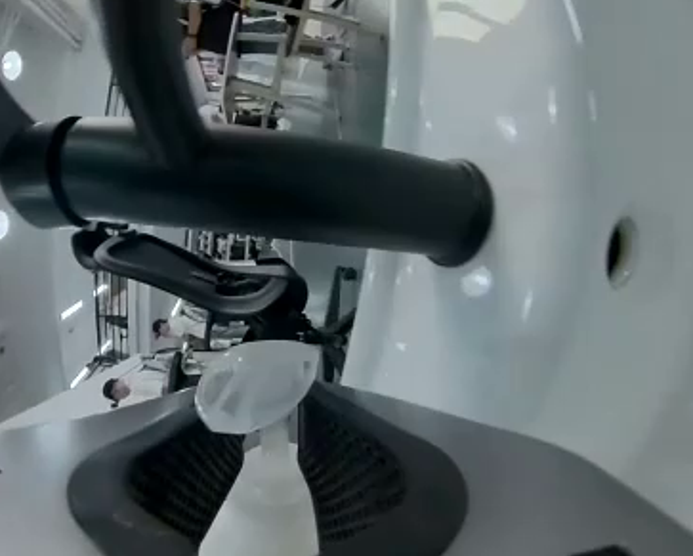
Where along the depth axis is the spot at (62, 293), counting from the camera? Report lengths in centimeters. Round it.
Approximately 455 cm.
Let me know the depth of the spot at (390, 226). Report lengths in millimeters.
It's 110 mm away.
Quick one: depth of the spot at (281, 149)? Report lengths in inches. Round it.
Around 4 in.
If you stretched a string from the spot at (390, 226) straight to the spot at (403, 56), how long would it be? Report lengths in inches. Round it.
They're about 5 in apart.
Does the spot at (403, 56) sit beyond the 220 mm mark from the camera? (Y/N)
N
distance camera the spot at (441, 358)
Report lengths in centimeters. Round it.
It's roughly 14 cm from the lens.
